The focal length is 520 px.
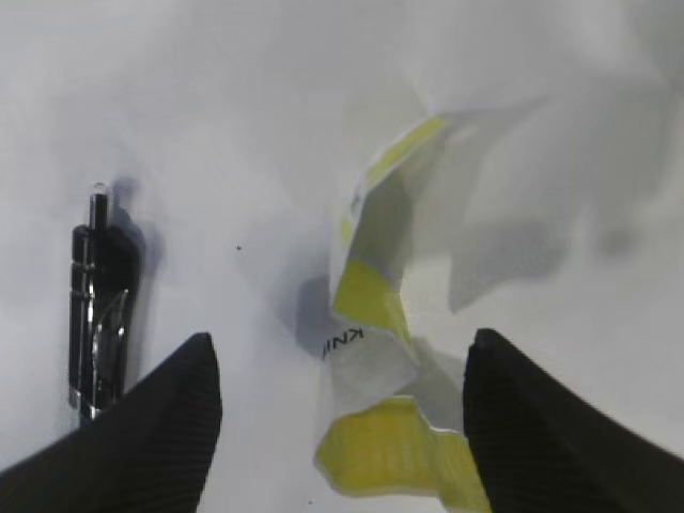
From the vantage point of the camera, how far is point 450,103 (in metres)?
0.128

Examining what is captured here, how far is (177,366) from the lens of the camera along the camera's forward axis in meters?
0.099

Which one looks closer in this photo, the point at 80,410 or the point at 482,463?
the point at 482,463

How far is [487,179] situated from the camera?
13.4 centimetres

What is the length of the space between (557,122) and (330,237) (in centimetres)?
6.3

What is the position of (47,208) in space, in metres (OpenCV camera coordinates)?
(-0.076, -0.007, 0.136)

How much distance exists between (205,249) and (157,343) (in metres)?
0.031

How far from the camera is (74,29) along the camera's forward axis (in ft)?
0.405

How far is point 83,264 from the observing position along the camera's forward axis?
0.423 ft

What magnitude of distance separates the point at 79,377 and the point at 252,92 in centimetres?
8.7

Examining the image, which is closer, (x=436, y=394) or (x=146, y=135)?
(x=146, y=135)

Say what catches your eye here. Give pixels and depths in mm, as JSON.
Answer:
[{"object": "pen", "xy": [99, 310], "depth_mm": 133}]

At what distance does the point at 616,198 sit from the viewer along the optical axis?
0.443 feet

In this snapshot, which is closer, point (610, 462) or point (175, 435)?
point (610, 462)

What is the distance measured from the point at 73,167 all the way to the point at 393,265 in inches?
3.37

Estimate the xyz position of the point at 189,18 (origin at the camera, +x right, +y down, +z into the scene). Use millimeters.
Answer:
(-36, -51, 123)

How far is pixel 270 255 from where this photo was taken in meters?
0.140

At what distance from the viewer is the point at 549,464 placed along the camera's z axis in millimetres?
78
